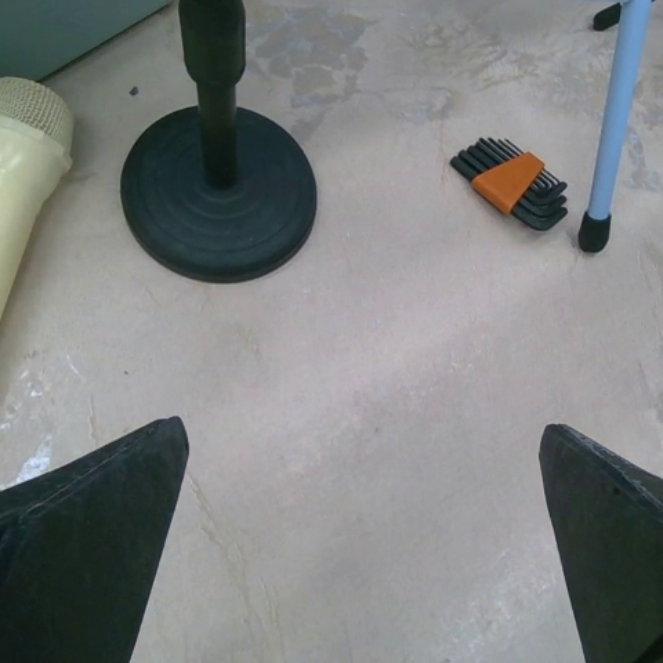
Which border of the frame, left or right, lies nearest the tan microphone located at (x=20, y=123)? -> left
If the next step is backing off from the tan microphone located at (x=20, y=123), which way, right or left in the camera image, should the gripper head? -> right
